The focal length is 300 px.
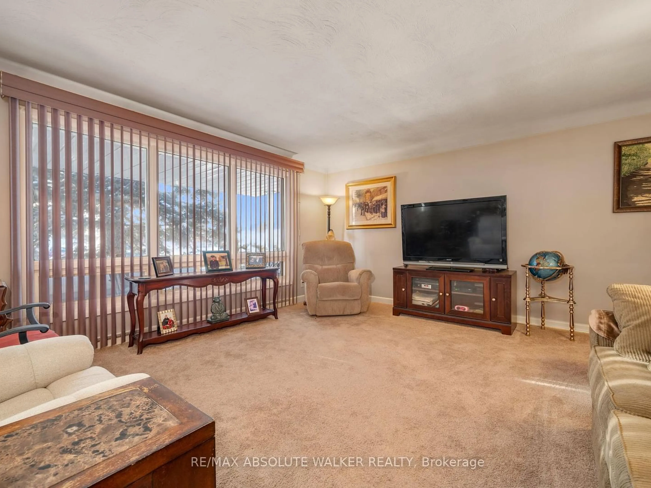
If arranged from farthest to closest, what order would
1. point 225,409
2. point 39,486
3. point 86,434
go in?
point 225,409 > point 86,434 > point 39,486

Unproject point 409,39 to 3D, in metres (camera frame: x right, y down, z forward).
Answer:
(0.58, -1.39, 2.02)

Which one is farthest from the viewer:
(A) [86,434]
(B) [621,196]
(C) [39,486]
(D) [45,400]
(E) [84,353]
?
(B) [621,196]

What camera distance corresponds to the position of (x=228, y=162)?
3.95m

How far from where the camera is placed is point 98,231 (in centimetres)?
290

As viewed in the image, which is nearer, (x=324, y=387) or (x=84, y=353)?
(x=84, y=353)

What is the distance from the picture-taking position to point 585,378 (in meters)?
2.11

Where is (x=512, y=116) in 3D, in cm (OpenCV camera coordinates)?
(205, -140, 321)

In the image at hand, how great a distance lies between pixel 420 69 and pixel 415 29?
47 centimetres

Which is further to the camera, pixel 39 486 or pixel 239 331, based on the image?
pixel 239 331

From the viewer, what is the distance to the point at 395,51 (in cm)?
216

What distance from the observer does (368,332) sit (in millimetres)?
3312

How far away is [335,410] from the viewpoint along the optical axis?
5.97 feet

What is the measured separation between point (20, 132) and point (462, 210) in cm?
438

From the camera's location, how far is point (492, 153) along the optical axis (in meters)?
3.74

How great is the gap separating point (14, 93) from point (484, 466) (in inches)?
156

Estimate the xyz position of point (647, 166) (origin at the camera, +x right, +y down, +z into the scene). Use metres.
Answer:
(3.17, -0.77, 2.83)

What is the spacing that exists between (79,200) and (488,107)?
398 cm

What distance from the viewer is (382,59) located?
2.25 meters

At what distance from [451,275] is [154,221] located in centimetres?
340

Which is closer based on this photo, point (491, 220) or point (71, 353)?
point (71, 353)

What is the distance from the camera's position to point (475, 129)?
3.62 meters

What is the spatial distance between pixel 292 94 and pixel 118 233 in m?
2.14
